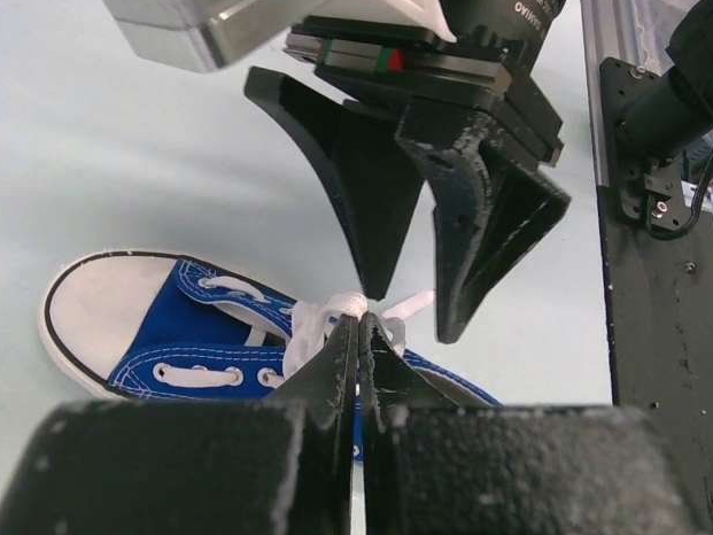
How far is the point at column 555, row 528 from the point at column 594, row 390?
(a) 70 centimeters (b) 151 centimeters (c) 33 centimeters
c

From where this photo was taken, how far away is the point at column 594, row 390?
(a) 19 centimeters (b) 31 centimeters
b

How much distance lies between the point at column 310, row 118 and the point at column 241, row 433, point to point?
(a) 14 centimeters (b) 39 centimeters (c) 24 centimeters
a

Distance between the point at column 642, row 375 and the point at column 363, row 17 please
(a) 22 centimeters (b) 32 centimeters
b

